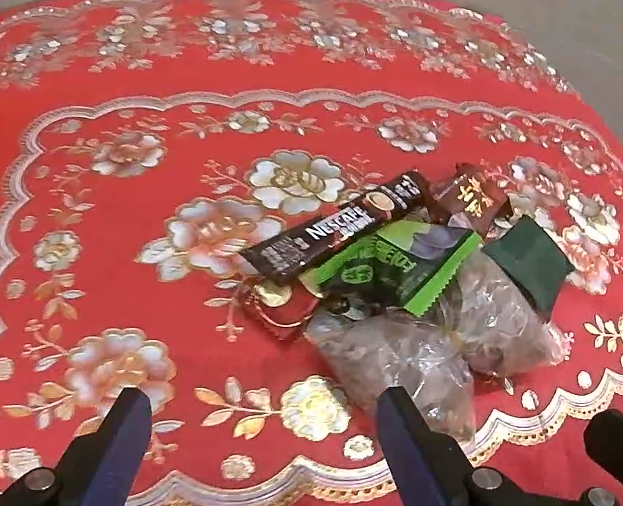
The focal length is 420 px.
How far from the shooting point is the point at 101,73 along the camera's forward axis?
301 mm

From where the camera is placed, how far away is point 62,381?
6.16 inches

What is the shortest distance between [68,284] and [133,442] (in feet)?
0.411

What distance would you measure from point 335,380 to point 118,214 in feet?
0.475

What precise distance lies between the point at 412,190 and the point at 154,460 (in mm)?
204

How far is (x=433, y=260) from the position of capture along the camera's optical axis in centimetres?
17.7

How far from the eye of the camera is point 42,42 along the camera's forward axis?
33.6cm

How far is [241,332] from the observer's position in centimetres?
18.8

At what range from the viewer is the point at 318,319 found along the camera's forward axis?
0.654 ft

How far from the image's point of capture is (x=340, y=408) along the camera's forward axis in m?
0.175

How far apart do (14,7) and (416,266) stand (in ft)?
1.989

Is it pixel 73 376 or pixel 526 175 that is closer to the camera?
pixel 73 376

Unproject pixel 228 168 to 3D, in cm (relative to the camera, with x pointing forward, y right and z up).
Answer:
(25.1, -5.0, 5.2)

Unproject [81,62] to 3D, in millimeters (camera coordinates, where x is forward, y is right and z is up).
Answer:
(311, -199, 177)

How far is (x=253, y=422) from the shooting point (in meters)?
0.164

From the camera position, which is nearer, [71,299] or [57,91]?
[71,299]

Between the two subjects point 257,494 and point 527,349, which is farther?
point 527,349

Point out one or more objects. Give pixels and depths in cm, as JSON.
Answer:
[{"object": "brown Nescafe stick", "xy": [333, 234], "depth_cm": 20.8}, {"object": "green packet", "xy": [392, 269], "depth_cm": 17.2}, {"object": "dark green pouch", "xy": [531, 258], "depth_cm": 22.0}, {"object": "red flowered cloth", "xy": [147, 123], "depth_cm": 26.6}]
